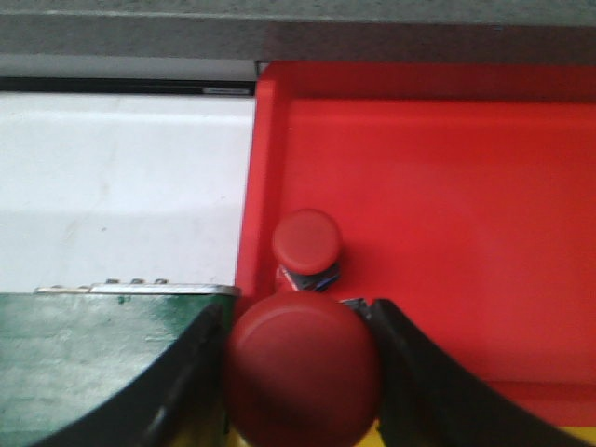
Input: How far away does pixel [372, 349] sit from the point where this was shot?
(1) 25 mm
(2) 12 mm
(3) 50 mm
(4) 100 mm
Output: 4
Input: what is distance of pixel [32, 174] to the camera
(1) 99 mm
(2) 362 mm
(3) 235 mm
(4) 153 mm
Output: 2
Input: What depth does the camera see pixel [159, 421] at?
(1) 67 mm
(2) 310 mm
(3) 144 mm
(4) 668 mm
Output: 1
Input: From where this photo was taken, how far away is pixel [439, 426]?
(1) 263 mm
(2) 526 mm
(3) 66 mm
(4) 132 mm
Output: 3
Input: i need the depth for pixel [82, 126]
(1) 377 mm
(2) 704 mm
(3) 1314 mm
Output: 1
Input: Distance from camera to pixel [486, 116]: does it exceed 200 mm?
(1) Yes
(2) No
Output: 1
